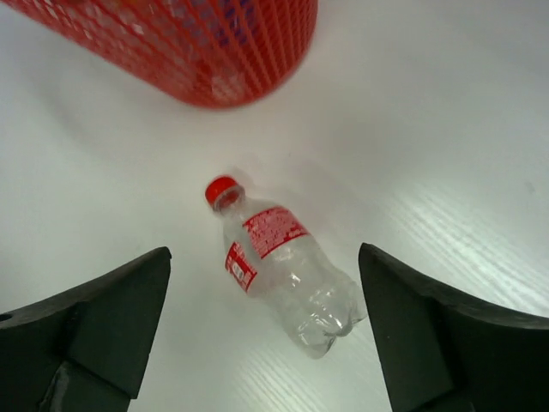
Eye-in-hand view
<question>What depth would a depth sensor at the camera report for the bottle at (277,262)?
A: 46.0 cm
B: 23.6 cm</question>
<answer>B</answer>
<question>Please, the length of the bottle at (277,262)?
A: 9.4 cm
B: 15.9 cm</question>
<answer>B</answer>
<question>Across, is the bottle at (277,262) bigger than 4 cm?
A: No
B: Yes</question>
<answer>B</answer>
